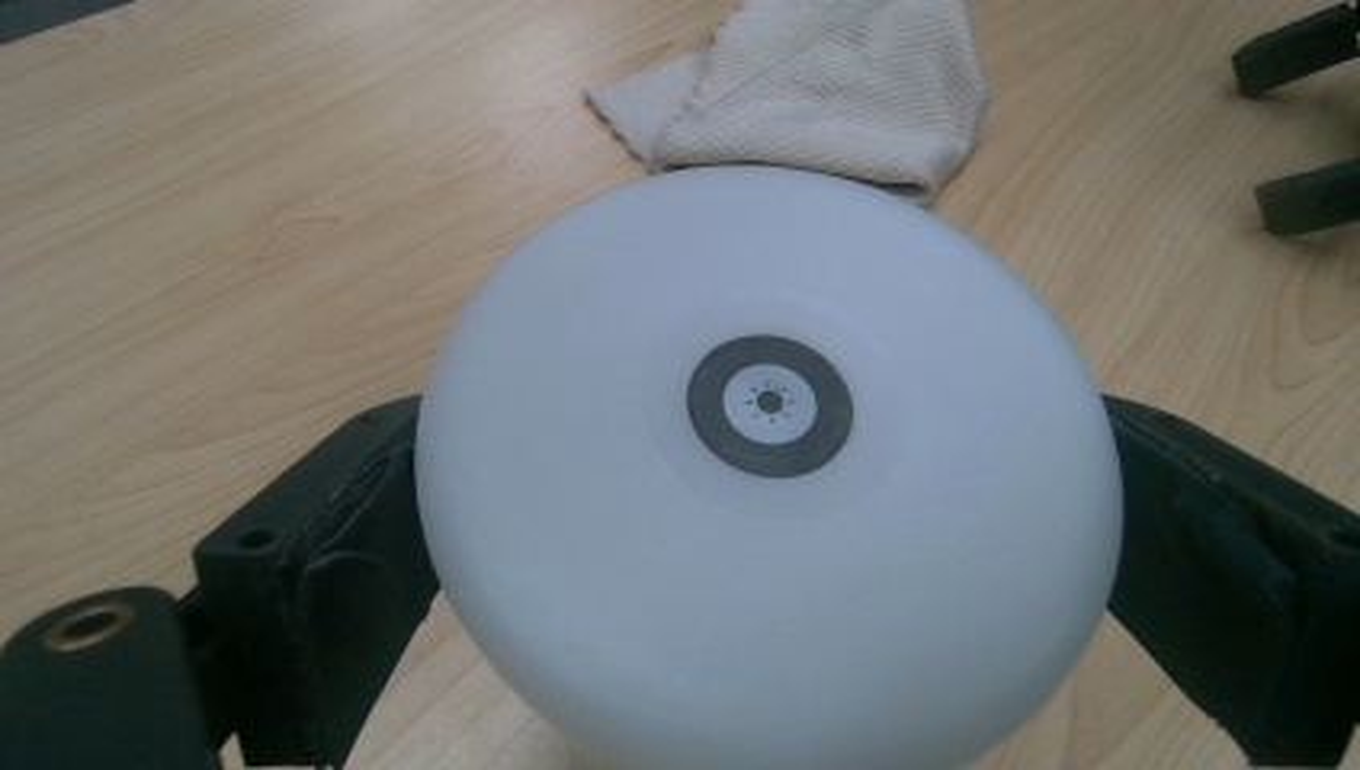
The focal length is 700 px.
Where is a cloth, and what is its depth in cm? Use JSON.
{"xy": [832, 88], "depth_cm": 28.3}
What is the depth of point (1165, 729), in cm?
17.6
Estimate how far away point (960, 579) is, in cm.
6.5
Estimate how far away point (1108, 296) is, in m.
0.252
